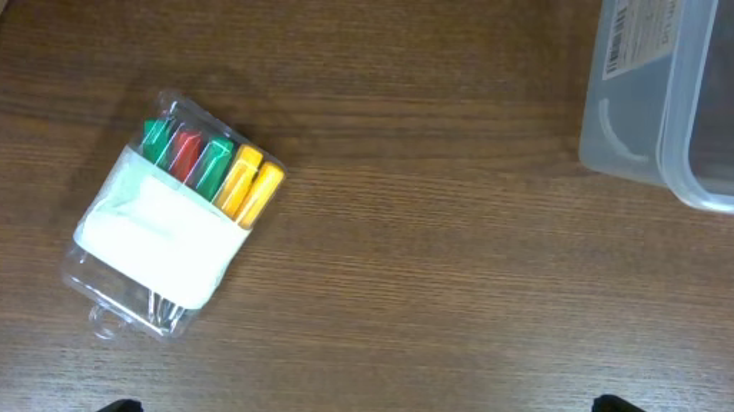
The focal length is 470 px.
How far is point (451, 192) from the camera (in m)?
0.245
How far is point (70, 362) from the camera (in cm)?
26.0
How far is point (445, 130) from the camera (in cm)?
24.1
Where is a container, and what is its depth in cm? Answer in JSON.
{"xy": [192, 183], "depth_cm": 22.2}
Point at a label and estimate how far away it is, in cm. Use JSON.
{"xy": [644, 29], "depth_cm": 18.0}
